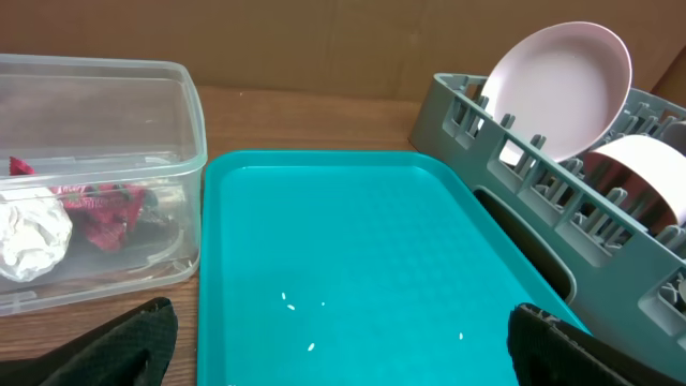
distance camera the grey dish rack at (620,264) 27.8 cm
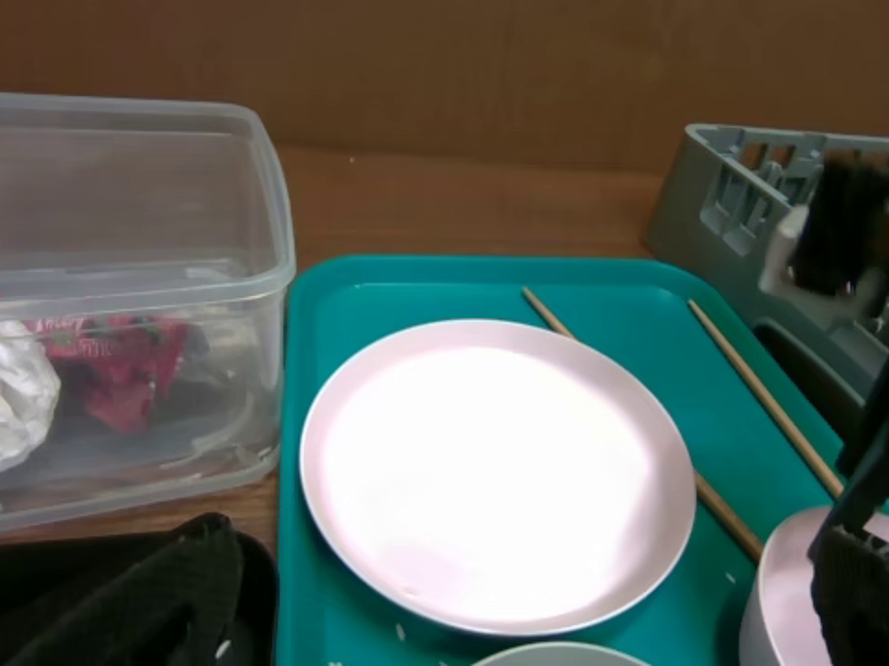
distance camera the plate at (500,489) 28.6 cm
